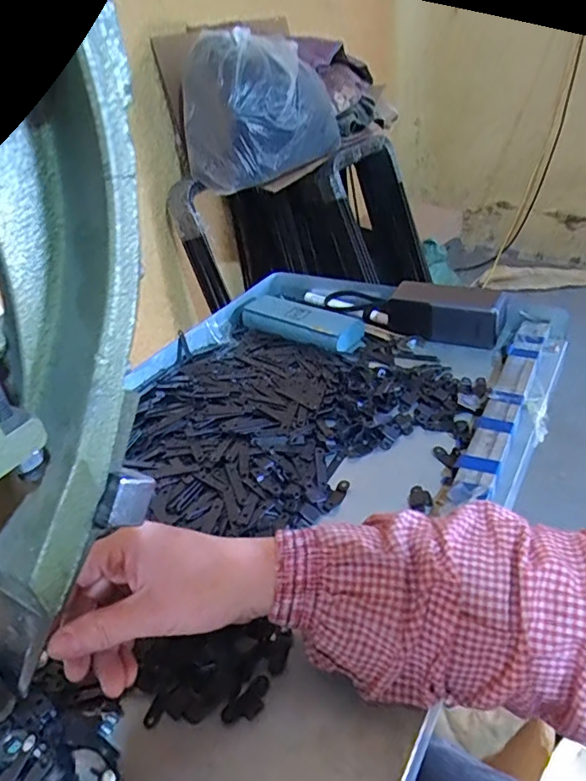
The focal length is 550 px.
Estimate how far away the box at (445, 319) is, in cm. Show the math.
Endpoints: (386, 305), (503, 323)
Physical span: about 14.0 cm
Span in pixels = sqrt((503 - 386)^2 + (323 - 305)^2) = 118 px
Distance from the camera = focal length * physical span / span in pixels = 550 * 14.0 / 118 = 65.3 cm
